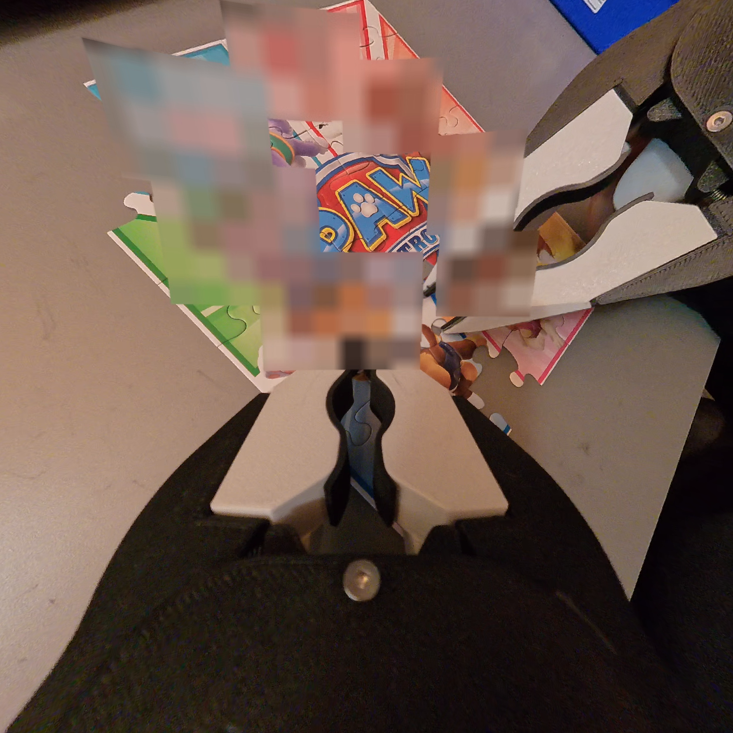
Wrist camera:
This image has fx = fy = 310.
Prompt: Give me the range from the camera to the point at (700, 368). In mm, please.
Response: About 231 mm

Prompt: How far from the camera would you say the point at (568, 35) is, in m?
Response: About 0.29 m

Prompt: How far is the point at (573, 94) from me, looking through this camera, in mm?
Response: About 121 mm

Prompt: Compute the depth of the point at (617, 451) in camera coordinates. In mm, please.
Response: About 189 mm

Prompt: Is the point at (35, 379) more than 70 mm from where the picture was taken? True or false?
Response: True

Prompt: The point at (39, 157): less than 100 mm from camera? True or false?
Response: False

